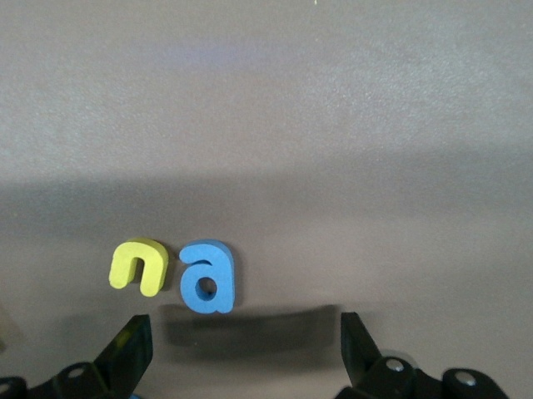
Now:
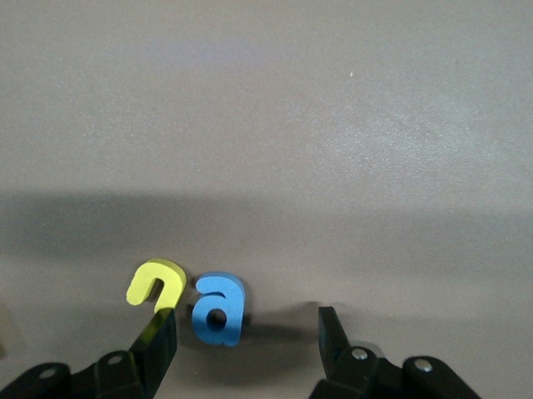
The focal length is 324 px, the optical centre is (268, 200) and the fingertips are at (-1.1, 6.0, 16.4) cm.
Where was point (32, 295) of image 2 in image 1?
[20, 286]
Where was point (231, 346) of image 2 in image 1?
[225, 313]
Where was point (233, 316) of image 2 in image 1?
[223, 282]
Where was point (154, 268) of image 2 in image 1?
[131, 247]
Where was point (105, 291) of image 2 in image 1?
[90, 274]
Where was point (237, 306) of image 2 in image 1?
[225, 271]
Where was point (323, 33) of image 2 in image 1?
out of view
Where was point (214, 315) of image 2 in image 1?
[203, 284]
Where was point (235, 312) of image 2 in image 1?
[224, 278]
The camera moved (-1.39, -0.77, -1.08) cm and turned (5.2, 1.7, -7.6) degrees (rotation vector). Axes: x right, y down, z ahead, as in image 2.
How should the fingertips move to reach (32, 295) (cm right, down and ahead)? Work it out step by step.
Match in image 1: (20, 286)
Lens distortion: small
Without the rotation = (20, 286) rotated by (-5.2, -1.7, 7.6) degrees = (-14, 284)
Disparity in x = -14 − 32 = -46 px
Pixels from centre = -14 − 268 = -282 px
Depth = (focal length × move right − pixels from centre × move ahead) ÷ disparity = (324 × (-1.39) − (-282) × (-1.08)) ÷ (-46) = (-450.36 − 304.56) ÷ (-46) = -754.92 ÷ (-46) = 16.4 cm
Right of the camera ≈ -12.1 cm
Down from the camera ≈ 4.9 cm
From the fingertips = (right, down, depth) − fingertips = (-12.1, 4.9, 16.4) − (-1.1, 6.0, 16.4) = (-11.0, -1.1, 0.0) cm
Would the fingertips close on that exact spot? no
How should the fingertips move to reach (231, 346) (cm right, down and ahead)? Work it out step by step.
Match in image 1: (225, 313)
Lens distortion: small
Without the rotation = (225, 313) rotated by (-5.2, -1.7, 7.6) degrees = (196, 340)
Disparity in x = 196 − 231 = -35 px
Pixels from centre = 196 − 268 = -72 px
Depth = (focal length × move right − pixels from centre × move ahead) ÷ disparity = (324 × (-1.39) − (-72) × (-1.08)) ÷ (-35) = (-450.36 − 77.76) ÷ (-35) = -528.12 ÷ (-35) = 15.1 cm
Right of the camera = (x − centre x) × depth ÷ focal length = (231 − 268) × 15.1 ÷ 324 = -1.7 cm
Down from the camera = (y − centre y) × depth ÷ focal length = (346 − 200) × 15.1 ÷ 324 = 6.8 cm
From the fingertips = (right, down, depth) − fingertips = (-1.7, 6.8, 15.1) − (-1.1, 6.0, 16.4) = (-0.6, 0.8, -1.3) cm
Would the fingertips close on that exact spot? yes
